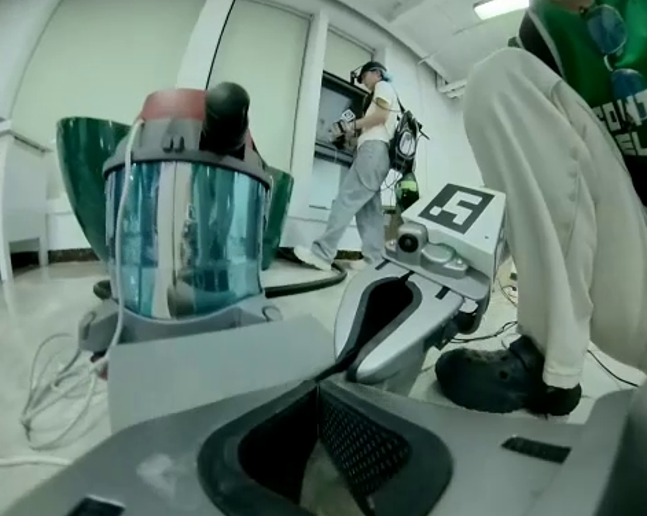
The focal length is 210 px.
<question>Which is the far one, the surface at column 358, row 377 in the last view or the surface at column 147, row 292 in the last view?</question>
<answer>The surface at column 147, row 292 in the last view</answer>
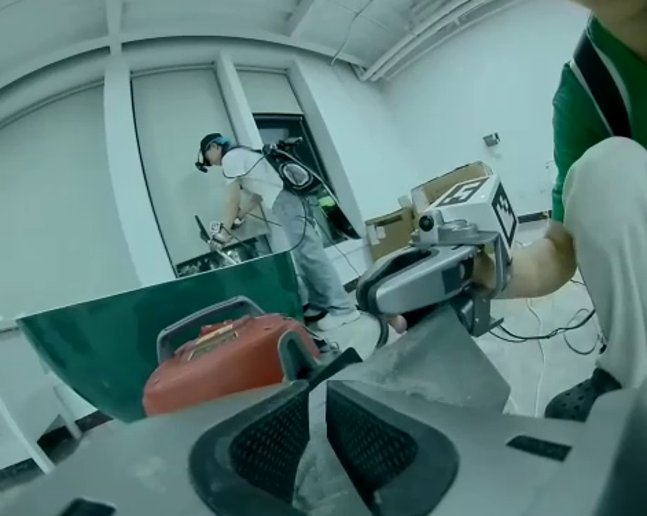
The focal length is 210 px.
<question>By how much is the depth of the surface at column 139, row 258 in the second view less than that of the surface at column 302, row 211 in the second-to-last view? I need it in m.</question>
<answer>0.76 m</answer>
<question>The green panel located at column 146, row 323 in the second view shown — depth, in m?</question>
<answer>~0.48 m</answer>
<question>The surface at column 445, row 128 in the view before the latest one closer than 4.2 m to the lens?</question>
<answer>Yes</answer>
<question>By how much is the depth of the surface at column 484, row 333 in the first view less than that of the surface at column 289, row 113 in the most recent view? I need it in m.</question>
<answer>1.47 m</answer>
